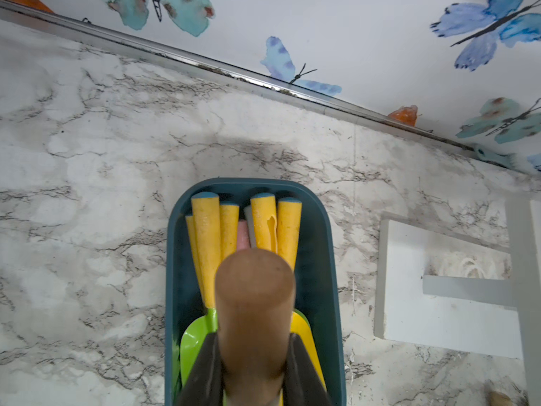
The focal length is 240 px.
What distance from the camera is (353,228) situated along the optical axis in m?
0.351

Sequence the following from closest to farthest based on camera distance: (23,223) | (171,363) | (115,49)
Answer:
(171,363) < (23,223) < (115,49)

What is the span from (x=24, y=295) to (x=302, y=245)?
11.37 inches

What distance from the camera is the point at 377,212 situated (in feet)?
1.221

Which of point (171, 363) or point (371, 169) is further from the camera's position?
point (371, 169)

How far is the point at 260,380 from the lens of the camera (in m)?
0.069

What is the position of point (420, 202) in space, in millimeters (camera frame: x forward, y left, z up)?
(407, -238, 0)

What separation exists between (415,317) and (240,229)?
0.272 metres

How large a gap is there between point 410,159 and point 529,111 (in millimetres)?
184

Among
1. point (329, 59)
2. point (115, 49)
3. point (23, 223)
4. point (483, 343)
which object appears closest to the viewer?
point (23, 223)

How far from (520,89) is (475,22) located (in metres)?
0.158

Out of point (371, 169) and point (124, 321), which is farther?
point (371, 169)

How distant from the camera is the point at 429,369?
353mm

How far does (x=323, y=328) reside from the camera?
0.256 m

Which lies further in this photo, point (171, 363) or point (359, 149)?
point (359, 149)

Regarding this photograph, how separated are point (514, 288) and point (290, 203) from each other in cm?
19.5

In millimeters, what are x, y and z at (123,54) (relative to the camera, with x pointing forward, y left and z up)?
(285, 183, 171)

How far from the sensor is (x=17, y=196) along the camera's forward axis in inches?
8.50

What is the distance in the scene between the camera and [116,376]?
21.9 centimetres

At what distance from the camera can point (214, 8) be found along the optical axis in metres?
0.272

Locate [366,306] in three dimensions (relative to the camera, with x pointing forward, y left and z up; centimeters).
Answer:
(33.5, -12.9, -13.2)

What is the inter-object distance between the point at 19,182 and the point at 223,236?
0.212 meters

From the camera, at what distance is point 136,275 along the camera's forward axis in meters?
0.241
